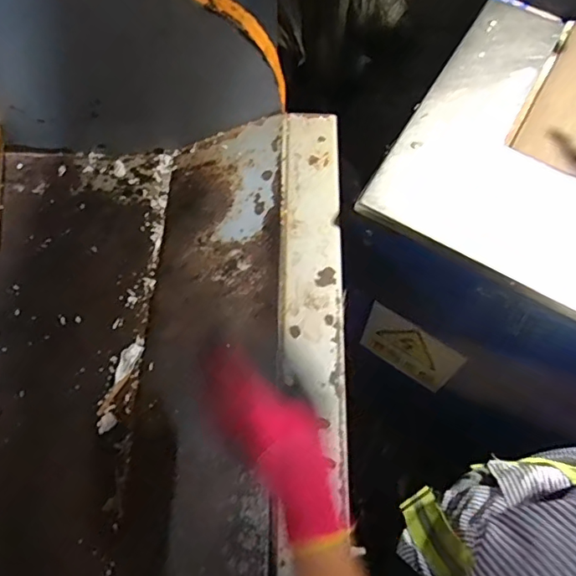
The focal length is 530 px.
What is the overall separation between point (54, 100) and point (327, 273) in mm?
435

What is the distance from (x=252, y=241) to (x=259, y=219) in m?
0.029

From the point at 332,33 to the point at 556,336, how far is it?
54.13 inches

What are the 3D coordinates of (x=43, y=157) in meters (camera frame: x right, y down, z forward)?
(-0.369, -0.196, 0.769)

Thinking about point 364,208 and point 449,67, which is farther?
point 449,67

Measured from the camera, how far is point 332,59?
5.614 feet

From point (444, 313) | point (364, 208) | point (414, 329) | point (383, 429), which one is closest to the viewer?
point (364, 208)

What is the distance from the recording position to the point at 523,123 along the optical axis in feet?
2.166

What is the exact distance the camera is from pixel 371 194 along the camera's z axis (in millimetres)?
580

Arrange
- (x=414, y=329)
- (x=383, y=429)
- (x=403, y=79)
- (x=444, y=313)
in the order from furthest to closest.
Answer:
(x=403, y=79) > (x=383, y=429) > (x=414, y=329) > (x=444, y=313)

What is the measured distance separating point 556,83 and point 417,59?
3.645 ft

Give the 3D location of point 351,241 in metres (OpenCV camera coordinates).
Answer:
(0.076, -0.057, 0.632)

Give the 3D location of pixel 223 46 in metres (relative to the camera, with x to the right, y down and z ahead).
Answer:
(-0.075, -0.283, 0.596)

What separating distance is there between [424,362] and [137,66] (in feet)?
1.942

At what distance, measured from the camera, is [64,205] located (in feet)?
2.403

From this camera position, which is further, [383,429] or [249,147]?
[383,429]

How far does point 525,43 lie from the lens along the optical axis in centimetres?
67.4

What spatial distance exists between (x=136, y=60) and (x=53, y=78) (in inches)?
4.59

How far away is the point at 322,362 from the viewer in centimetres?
54.7

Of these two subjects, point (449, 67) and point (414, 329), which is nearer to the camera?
point (449, 67)

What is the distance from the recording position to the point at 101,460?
0.600 metres

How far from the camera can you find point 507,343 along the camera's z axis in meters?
0.631

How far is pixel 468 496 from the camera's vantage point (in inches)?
18.58
